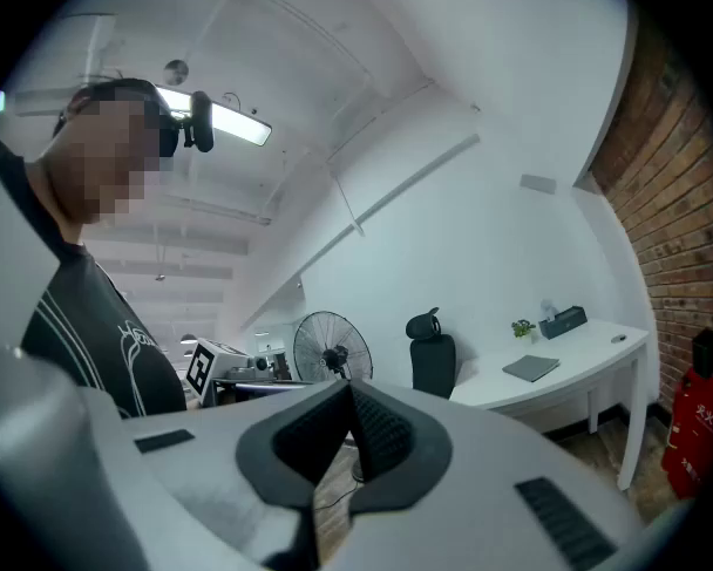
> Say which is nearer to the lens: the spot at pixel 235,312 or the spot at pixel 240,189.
the spot at pixel 240,189
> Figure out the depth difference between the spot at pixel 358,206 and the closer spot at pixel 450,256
around 17.5 inches
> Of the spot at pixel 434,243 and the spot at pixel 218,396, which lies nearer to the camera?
the spot at pixel 218,396
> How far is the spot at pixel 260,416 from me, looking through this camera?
around 2.4 inches
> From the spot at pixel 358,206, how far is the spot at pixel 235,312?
around 154.8 inches
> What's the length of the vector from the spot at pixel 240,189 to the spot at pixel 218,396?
around 110.7 inches
